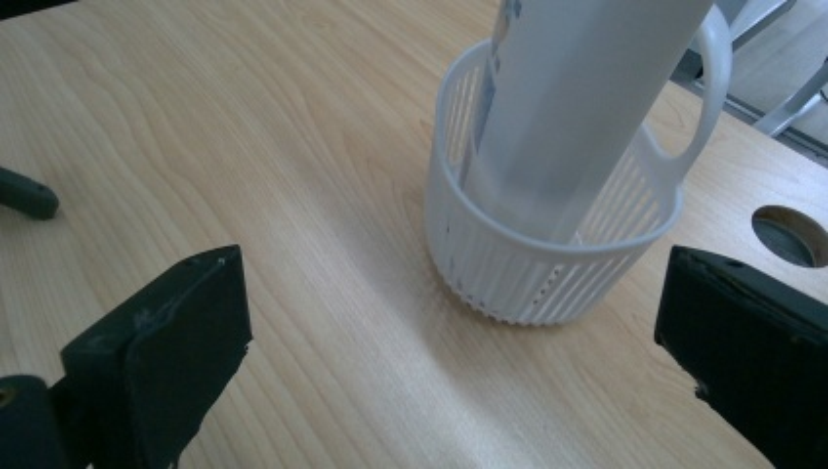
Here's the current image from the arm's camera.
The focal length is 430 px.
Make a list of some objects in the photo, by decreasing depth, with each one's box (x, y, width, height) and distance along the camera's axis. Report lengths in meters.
- white plastic basket: [426, 41, 257, 283], 0.183 m
- white bottle: [461, 0, 252, 242], 0.123 m

